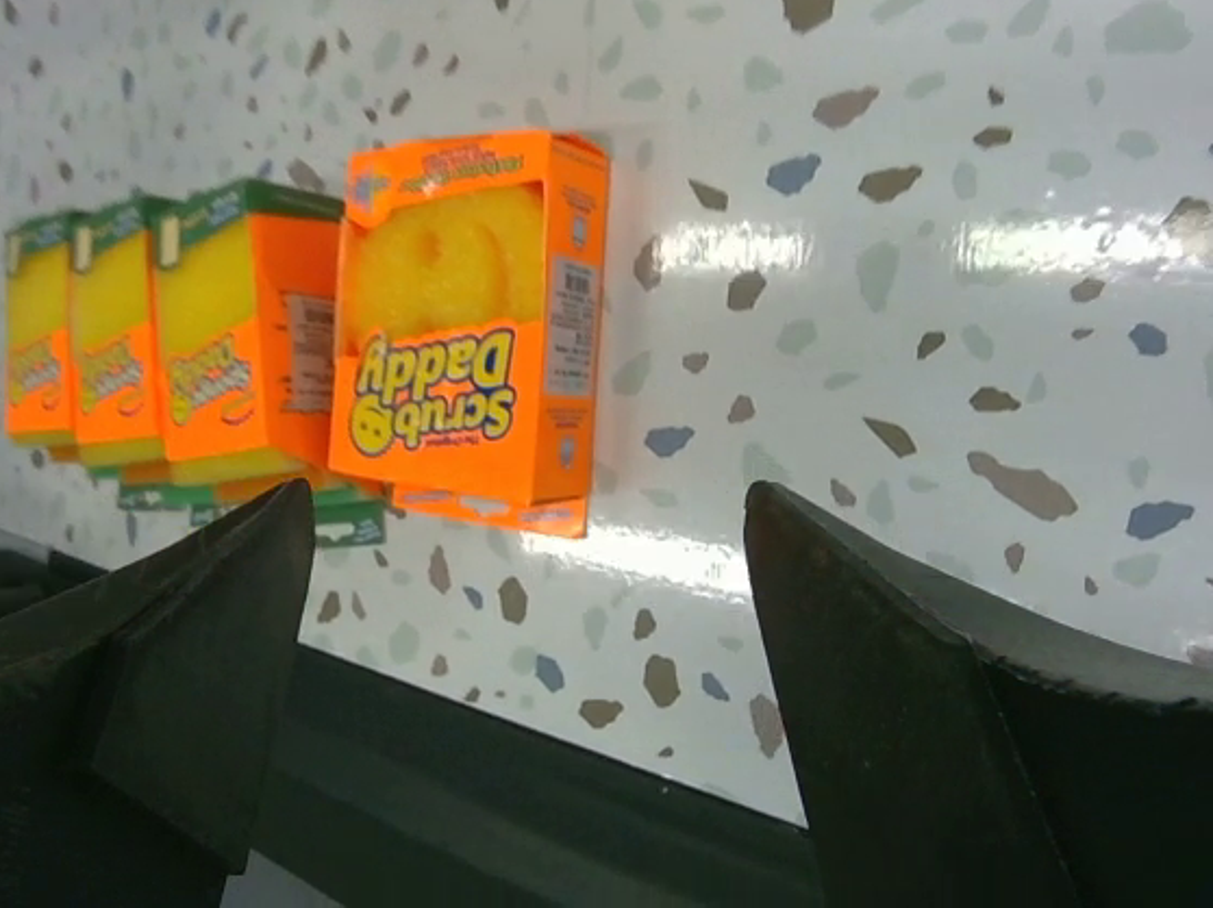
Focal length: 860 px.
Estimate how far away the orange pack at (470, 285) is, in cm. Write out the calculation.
Real size ≈ 13.2 cm
Opposite edges: (458, 492), (479, 134)
Size in pixels = √((479 − 458)² + (492 − 134)²) = 359 px
Depth = focal length × real size ÷ size in pixels = 860 × 13.2 ÷ 359 = 31.6 cm
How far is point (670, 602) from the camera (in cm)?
31.3
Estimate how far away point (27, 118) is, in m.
0.601
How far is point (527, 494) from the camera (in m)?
0.300
